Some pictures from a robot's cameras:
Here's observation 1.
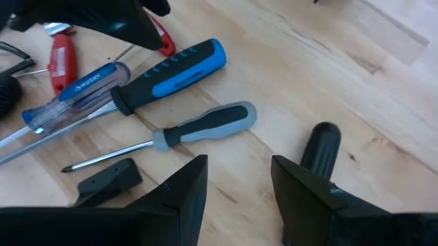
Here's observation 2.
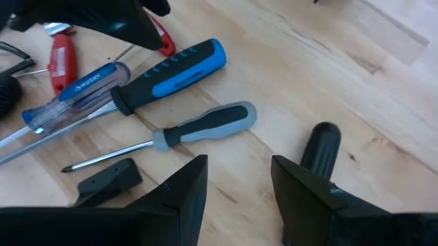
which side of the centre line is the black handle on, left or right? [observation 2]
right
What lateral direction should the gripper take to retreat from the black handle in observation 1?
left
